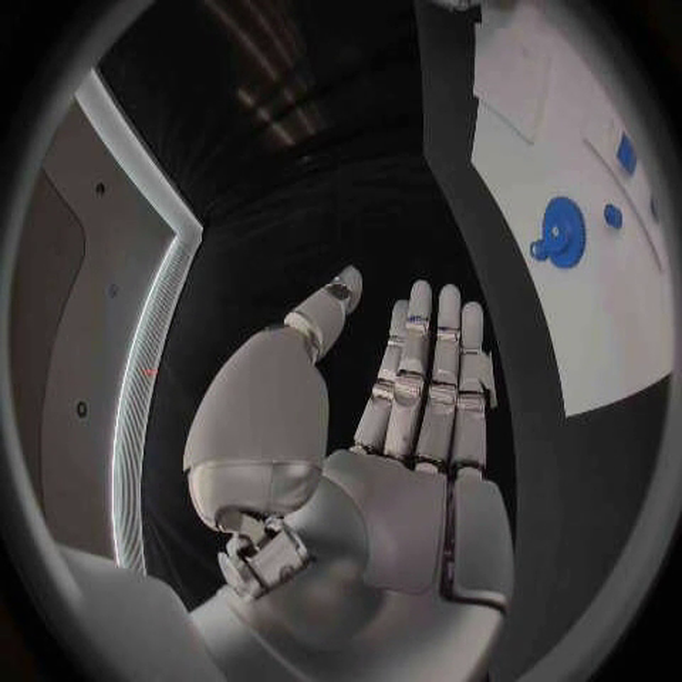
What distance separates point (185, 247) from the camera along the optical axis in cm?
128.4

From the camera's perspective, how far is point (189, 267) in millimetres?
1340
